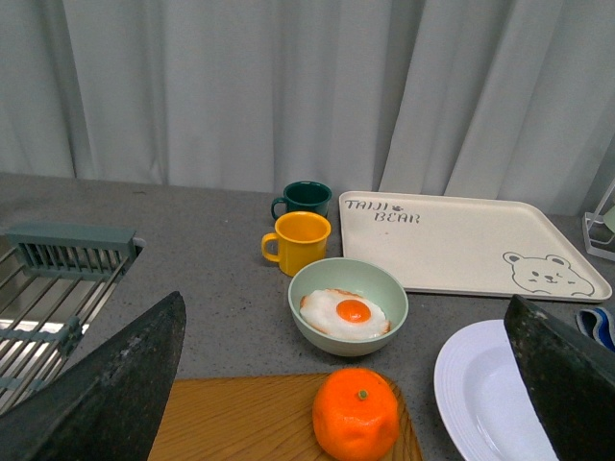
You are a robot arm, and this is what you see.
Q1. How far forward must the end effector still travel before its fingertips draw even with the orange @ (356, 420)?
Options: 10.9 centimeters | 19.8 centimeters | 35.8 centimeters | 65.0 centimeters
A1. 10.9 centimeters

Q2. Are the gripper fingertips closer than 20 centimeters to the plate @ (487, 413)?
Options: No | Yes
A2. No

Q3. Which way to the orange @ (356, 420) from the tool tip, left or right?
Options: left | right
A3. right

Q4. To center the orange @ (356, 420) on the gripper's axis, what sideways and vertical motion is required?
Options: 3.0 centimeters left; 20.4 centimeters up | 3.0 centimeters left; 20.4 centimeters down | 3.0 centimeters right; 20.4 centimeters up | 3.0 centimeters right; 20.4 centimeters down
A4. 3.0 centimeters right; 20.4 centimeters down

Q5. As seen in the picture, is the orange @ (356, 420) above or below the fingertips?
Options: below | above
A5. below

